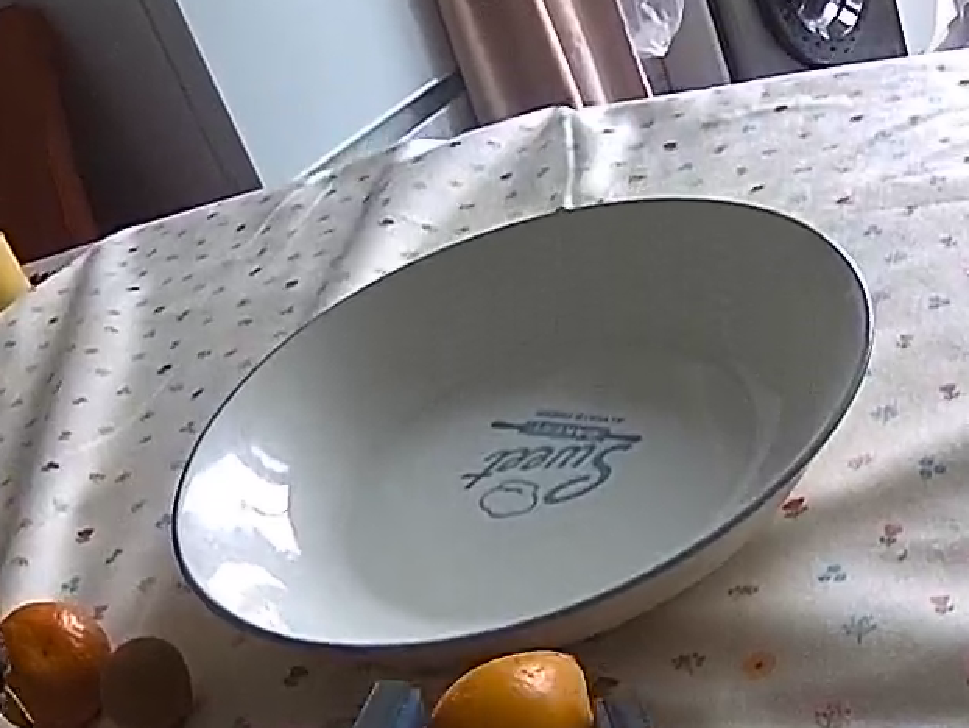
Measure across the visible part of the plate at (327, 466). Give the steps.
Real size: about 19.7 cm
Edge pixels: (200, 596), (858, 274)
Size in pixels = sqrt((858 - 200)^2 + (596 - 274)^2) = 733 px
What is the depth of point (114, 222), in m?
1.33
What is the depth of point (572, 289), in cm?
39.2
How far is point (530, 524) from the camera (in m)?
0.32
